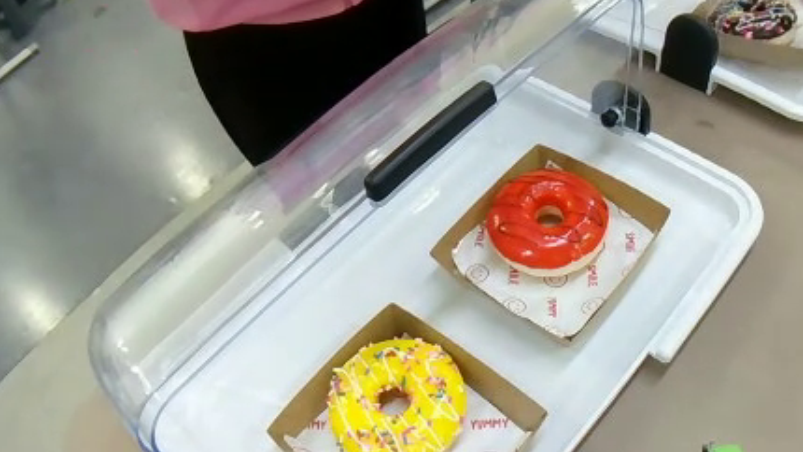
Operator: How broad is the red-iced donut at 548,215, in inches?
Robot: ~3.5in
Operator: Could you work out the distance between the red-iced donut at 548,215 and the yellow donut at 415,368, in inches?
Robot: ~6.3in
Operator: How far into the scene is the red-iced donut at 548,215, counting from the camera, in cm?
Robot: ~51.9cm
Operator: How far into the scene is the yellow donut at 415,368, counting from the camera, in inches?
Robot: ~17.5in
